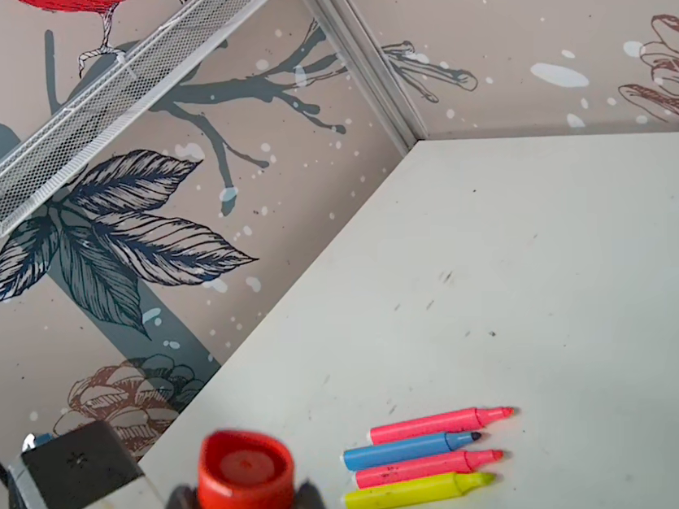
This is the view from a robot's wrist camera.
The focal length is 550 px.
[request] Quick one: depth of the surface at (602, 89)? [centimetres] Roughly is fine. Just the number.
[reply] 65
[request] Quick one: depth of the solid red pen cap at (244, 504)? [centimetres] Roughly is fine. Just the number.
[reply] 8
[request] Quick one: depth of the surface at (640, 230)? [centimetres] Roughly is fine. Just the number.
[reply] 52
[request] Quick one: depth of the surface at (202, 93)? [centimetres] Roughly is fine. Just the number.
[reply] 74
[request] Quick one: depth of the surface at (424, 45)? [centimetres] Roughly is fine. Just the number.
[reply] 77
